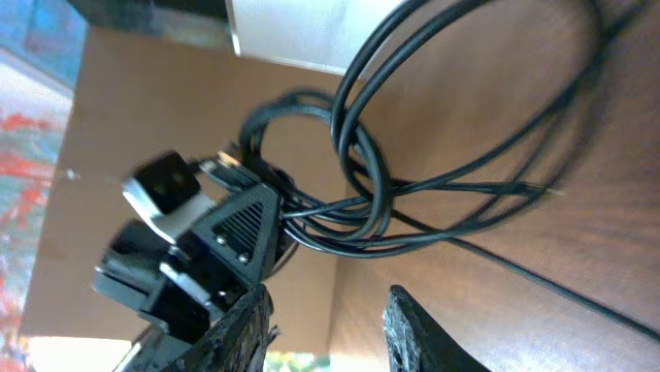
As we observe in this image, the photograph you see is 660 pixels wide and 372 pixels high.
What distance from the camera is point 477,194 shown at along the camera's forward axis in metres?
0.38

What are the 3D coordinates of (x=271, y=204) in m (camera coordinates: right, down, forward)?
(-0.037, 0.013, 0.221)

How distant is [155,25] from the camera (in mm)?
931

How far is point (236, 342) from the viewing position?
6.3 centimetres

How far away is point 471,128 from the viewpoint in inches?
15.85

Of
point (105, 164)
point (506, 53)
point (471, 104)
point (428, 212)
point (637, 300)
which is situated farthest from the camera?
point (105, 164)

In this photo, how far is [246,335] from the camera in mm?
70

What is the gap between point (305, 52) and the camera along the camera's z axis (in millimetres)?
897

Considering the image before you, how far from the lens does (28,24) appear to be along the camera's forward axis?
5.825 feet

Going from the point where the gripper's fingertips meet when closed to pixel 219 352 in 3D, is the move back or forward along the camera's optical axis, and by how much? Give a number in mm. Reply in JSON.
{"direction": "back", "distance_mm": 36}

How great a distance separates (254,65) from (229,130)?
0.20 m

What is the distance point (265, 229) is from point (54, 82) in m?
1.99

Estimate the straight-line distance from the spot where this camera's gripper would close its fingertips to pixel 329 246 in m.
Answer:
0.13

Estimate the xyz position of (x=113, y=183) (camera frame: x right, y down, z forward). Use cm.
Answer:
(-53.7, -0.3, 83.6)

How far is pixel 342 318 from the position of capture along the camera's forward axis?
2.700ft

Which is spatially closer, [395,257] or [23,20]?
[395,257]

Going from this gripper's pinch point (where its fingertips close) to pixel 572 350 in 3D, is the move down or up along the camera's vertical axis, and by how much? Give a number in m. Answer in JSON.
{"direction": "down", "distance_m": 0.085}

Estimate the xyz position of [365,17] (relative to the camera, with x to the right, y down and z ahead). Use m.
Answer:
(0.081, -0.354, 0.706)

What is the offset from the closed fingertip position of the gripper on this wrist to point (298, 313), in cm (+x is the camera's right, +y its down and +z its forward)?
(-8.1, 32.8, 84.7)

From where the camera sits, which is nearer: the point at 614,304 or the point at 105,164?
the point at 614,304

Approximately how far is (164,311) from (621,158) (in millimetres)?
377

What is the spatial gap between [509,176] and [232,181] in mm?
262

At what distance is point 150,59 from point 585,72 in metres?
0.95

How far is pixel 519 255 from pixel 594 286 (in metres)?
0.07

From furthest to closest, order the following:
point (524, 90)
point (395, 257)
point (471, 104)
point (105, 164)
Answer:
point (105, 164) → point (395, 257) → point (471, 104) → point (524, 90)

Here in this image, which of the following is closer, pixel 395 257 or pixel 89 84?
pixel 395 257

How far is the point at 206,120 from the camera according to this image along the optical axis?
906mm
